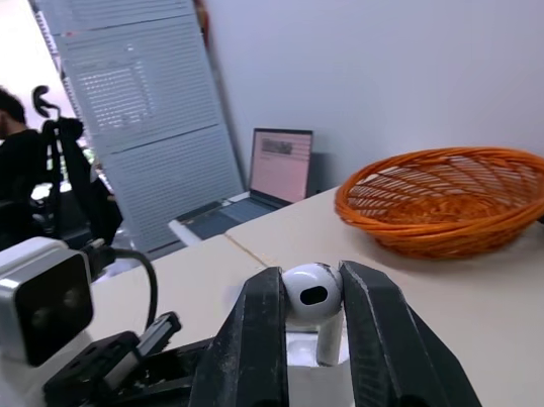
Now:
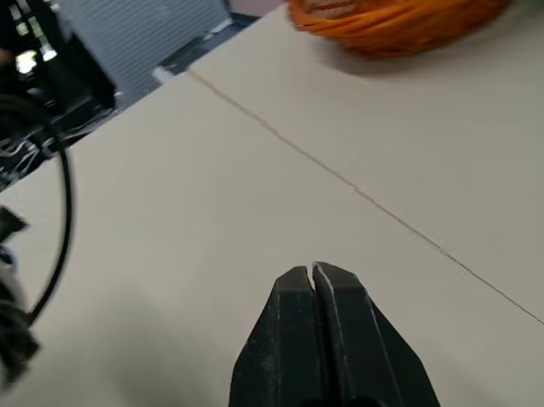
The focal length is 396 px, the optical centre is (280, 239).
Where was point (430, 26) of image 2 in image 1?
[465, 243]
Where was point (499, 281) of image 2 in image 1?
out of view
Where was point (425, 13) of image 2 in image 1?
[465, 234]
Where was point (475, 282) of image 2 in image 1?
out of view
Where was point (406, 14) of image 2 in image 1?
[451, 232]
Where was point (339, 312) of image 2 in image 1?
on the gripper
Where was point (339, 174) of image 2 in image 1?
hidden
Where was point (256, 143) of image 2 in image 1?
hidden
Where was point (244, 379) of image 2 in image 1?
on the gripper
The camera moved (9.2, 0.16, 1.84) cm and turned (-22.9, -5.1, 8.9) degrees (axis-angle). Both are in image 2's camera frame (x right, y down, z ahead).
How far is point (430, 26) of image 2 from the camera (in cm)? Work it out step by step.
Match in image 1: (465, 243)
Lens distortion: small
With the camera's turn undone = (465, 243) rotated by (22.9, 5.1, -8.9) degrees = (516, 35)
Shift in x = 516 - 430 = 86 px
Pixels from centre = 516 - 280 = 236 px
Depth = (focal length * move right - pixels from centre * move ahead) / shift = (396 * 9.2 - 236 * 1.84) / 86 = (3643.2 - 434.24) / 86 = 3208.96 / 86 = 37.3 cm
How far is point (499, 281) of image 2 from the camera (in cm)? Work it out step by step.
Match in image 1: out of view, so can't triangulate
Depth by eye ≈ 25.6 cm
